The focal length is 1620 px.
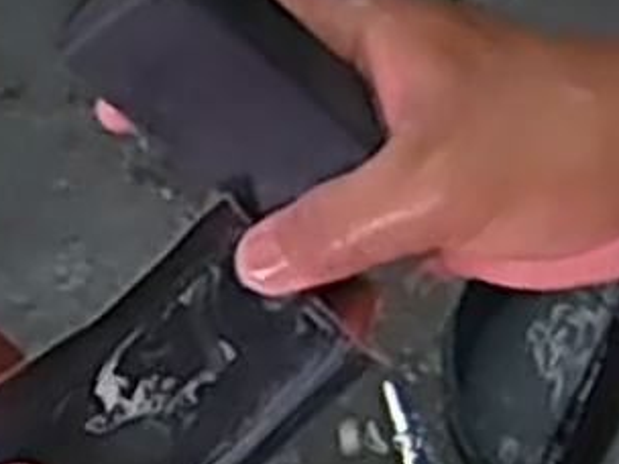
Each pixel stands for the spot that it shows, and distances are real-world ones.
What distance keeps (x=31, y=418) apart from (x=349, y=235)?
0.319 ft

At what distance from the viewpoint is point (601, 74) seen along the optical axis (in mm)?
410

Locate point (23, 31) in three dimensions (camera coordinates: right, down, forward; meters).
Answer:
(-0.324, -0.227, 1.836)

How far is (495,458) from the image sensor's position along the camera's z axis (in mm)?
1249

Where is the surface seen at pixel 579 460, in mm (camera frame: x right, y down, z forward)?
(209, 177, 1252)

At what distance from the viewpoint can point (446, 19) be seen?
0.428 meters

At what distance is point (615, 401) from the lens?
49.51 inches

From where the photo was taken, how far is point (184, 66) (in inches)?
15.72

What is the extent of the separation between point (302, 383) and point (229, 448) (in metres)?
0.026

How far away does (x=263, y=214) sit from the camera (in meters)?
0.436

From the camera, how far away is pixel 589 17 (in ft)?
5.871

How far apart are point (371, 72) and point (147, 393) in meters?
0.104

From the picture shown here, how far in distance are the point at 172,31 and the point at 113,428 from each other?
0.109 metres

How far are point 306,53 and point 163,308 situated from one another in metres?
0.078

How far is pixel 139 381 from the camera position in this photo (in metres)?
0.432

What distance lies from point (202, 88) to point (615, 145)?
0.104m

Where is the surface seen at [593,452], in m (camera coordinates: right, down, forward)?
(0.221, 0.172, 1.256)

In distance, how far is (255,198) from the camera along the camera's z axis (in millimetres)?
434
